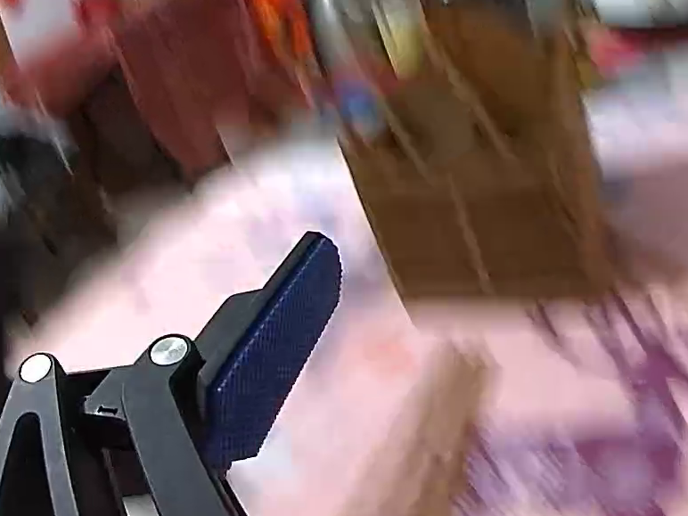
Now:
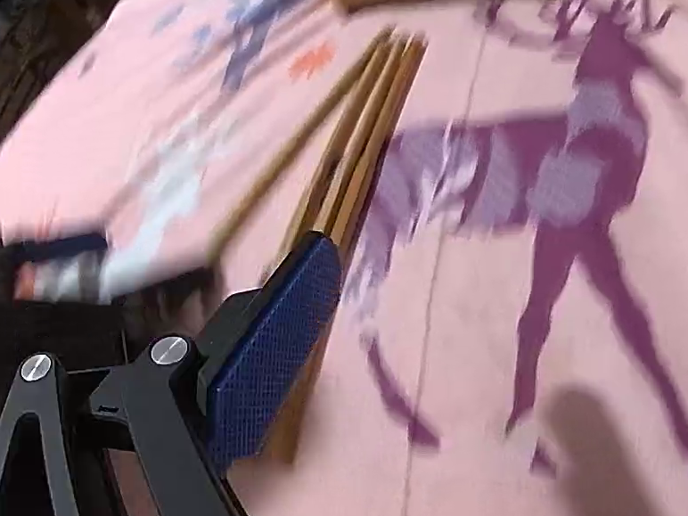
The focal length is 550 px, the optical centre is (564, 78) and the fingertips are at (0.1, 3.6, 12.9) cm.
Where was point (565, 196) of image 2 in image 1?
[632, 493]
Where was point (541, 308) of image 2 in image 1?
out of view
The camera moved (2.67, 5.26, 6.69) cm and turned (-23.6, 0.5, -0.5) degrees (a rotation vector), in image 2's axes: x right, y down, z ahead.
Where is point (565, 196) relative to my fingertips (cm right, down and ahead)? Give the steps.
In image 1: (632, 493)
Lens distortion: too large to triangulate
Depth by eye ≈ 18.7 cm
Right of the camera = (x − centre x) × depth ÷ focal length = (565 − 564) × 18.7 ÷ 550 = 0.0 cm
Down from the camera = (y − centre y) × depth ÷ focal length = (196 − 78) × 18.7 ÷ 550 = 4.0 cm
From the fingertips = (right, down, depth) − fingertips = (0.0, 4.0, 18.7) − (0.1, 3.6, 12.9) = (-0.1, 0.4, 5.8) cm
Between the fingers? no
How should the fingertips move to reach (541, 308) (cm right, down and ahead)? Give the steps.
In image 1: out of view, so can't triangulate
Depth by eye ≈ 15.8 cm
Right of the camera ≈ -0.7 cm
Down from the camera ≈ 7.0 cm
From the fingertips = (right, down, depth) − fingertips = (-0.7, 7.0, 15.8) − (0.1, 3.6, 12.9) = (-0.8, 3.4, 2.9) cm
Between the fingers? no
